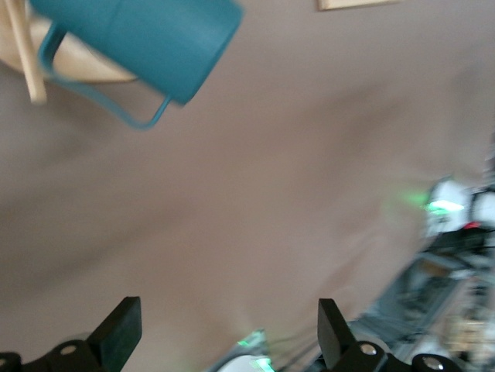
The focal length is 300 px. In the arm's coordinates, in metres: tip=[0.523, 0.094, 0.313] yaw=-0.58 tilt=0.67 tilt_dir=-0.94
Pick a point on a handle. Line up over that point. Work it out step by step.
Handle: at (56, 35)
Going straight down, the gripper lands at: (103, 180)
Error right in the picture ≈ -0.042 m
Error up in the picture ≈ 0.152 m
Picture right, in the arm's axes = (cos(yaw), sin(yaw)) = (cos(-0.58), sin(-0.58)) = (0.836, -0.548)
Picture up, in the arm's axes = (-sin(yaw), cos(yaw)) = (0.548, 0.836)
Move = error right × picture right + error up × picture up = -0.042 × (0.836, -0.548) + 0.152 × (0.548, 0.836) = (0.048, 0.150) m
New position = tip + move = (0.523, 0.094) + (0.048, 0.150) = (0.571, 0.244) m
Length of the move = √(0.048² + 0.150²) = 0.157 m
Lined up before the move (within 0.02 m)? 0.157 ≥ 0.02, so no
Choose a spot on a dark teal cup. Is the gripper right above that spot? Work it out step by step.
Dark teal cup: at (171, 42)
Going straight down, the gripper lands at: (103, 180)
Error right in the picture ≈ 0.004 m
Error up in the picture ≈ 0.138 m
Picture right, in the arm's axes = (cos(yaw), sin(yaw)) = (cos(-0.58), sin(-0.58)) = (0.836, -0.548)
Picture up, in the arm's axes = (-sin(yaw), cos(yaw)) = (0.548, 0.836)
Move = error right × picture right + error up × picture up = 0.004 × (0.836, -0.548) + 0.138 × (0.548, 0.836) = (0.079, 0.113) m
New position = tip + move = (0.523, 0.094) + (0.079, 0.113) = (0.602, 0.207) m
Length of the move = √(0.079² + 0.113²) = 0.138 m
Lined up (within 0.02 m)? 0.138 ≥ 0.02, so no
